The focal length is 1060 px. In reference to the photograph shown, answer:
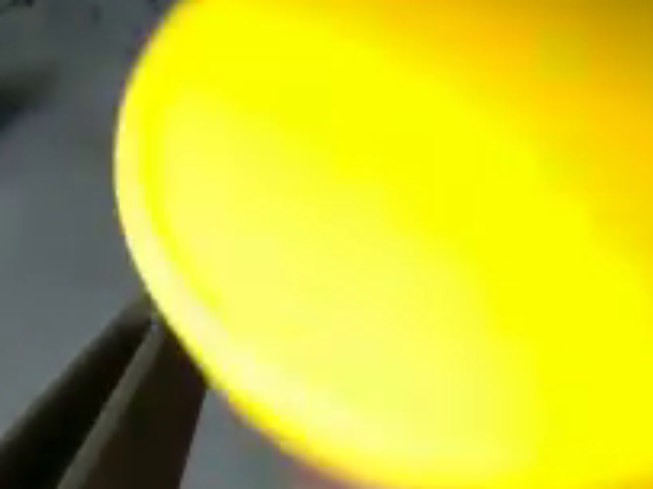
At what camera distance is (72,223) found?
40.8 centimetres

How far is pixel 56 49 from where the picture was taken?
0.488 m

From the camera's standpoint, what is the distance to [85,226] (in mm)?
406

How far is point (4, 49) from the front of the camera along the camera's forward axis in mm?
492

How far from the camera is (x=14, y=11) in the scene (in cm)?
51.2

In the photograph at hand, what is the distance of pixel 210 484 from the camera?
31.3cm

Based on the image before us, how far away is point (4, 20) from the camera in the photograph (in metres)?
0.507

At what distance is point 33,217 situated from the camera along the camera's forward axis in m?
0.414
